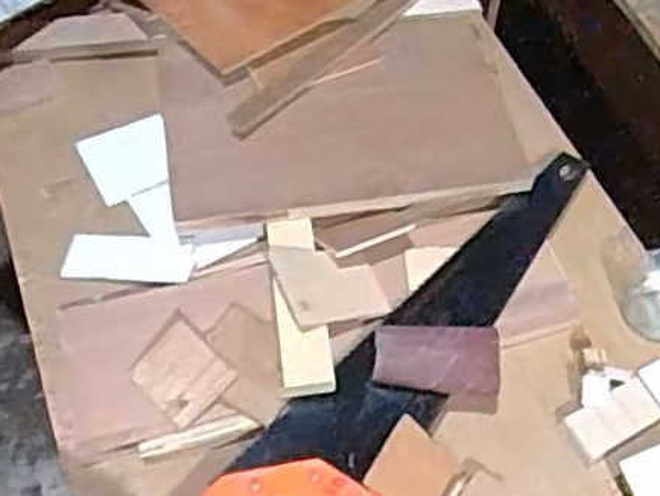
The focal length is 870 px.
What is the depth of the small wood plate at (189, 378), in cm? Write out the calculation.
Endpoints: (152, 341), (215, 407)
Real size ≈ 7.0 cm
Apparent size = √((215 − 152)² + (407 − 341)²) = 91 px
Depth = focal length × real size / apparent size = 870 × 7.0 / 91 = 66.9 cm
